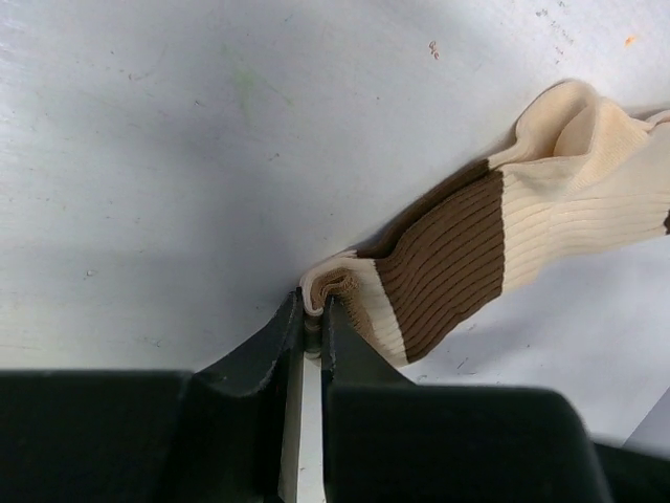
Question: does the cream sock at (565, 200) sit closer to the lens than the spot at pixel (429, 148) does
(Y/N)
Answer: N

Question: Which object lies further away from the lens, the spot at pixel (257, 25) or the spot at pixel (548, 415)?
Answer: spot at pixel (257, 25)

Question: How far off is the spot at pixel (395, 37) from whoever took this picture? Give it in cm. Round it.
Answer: 12

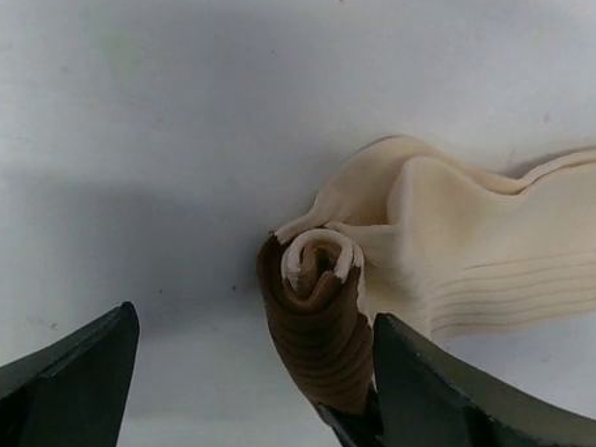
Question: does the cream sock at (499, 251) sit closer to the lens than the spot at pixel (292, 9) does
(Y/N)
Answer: N

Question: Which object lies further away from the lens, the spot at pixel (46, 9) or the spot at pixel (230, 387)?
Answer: spot at pixel (230, 387)

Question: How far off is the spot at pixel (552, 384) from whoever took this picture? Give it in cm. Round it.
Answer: 28

